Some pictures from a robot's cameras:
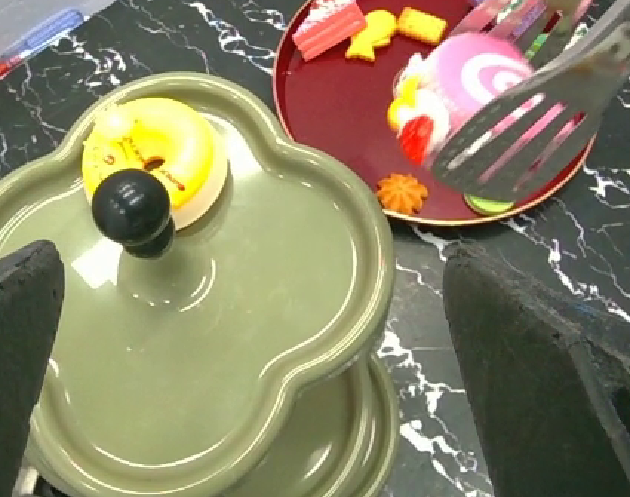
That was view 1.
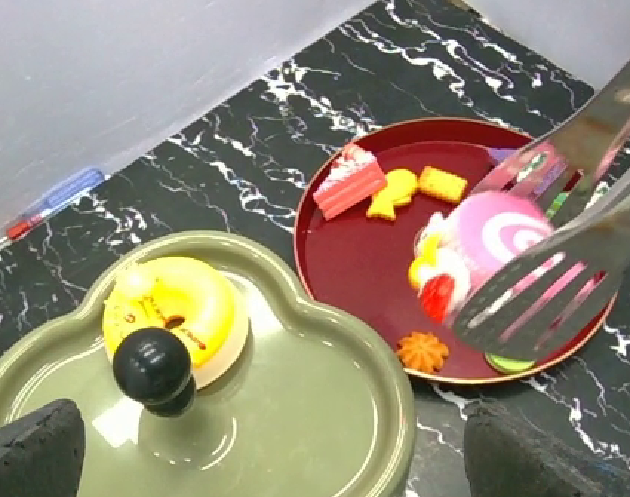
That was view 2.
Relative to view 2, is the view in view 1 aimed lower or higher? lower
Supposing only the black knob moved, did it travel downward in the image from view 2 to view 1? no
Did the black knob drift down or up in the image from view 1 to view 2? down
